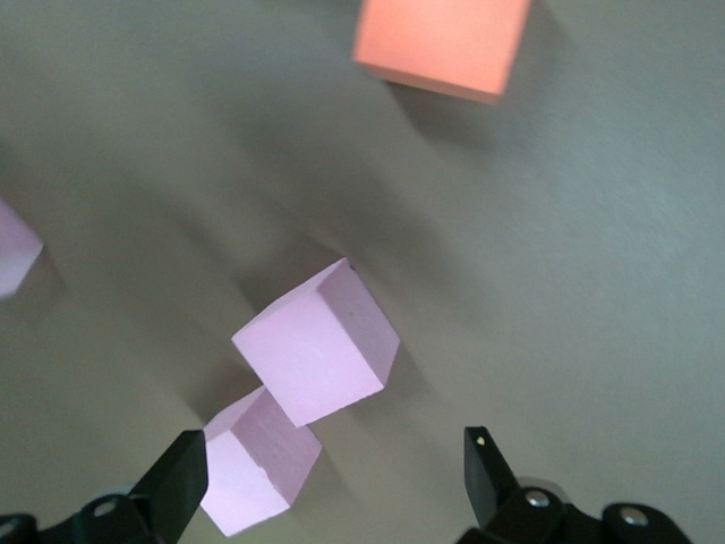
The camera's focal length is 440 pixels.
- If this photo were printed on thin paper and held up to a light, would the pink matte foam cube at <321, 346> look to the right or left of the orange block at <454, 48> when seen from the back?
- right
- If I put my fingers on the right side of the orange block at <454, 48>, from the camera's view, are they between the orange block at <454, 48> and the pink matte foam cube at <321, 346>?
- no
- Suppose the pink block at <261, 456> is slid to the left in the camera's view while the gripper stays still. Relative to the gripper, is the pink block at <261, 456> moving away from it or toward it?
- away from it
